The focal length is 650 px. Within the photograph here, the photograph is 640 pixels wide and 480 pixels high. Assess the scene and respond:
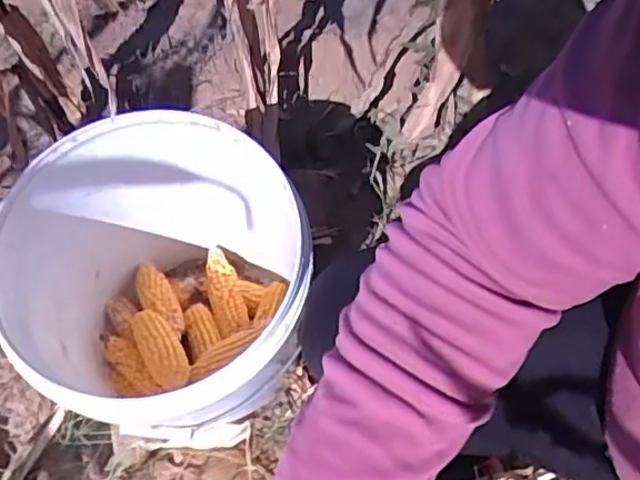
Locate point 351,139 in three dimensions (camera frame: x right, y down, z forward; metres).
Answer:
(0.060, -0.190, 1.225)

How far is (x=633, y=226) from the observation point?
276 millimetres

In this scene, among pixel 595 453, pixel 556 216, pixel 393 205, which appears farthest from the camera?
pixel 393 205

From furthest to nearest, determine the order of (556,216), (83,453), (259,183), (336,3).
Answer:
(336,3)
(83,453)
(259,183)
(556,216)

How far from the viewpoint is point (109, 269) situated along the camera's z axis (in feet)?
2.836

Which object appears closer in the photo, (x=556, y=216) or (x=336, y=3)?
(x=556, y=216)

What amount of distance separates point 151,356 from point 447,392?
51.1cm

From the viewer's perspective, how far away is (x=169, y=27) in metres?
1.507

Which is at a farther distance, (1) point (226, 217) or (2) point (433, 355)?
(1) point (226, 217)

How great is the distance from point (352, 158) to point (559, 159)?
2.997 ft

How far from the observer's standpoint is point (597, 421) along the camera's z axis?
43.8cm

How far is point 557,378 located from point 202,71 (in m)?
1.132

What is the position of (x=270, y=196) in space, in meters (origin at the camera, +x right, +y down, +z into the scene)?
(-0.055, -0.048, 0.716)

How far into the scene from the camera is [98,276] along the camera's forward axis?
0.852 metres

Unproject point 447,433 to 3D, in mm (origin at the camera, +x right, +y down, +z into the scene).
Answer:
(66, 101, 338)

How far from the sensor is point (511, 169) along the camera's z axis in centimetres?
31.8

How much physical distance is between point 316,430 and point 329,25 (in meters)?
1.275

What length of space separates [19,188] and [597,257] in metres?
0.531

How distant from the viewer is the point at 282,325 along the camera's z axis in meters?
0.596

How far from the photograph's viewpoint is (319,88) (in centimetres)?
136.5

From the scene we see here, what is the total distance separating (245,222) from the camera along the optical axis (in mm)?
890

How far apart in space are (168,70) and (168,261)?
1.906 feet

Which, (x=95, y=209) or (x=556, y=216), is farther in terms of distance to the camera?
(x=95, y=209)
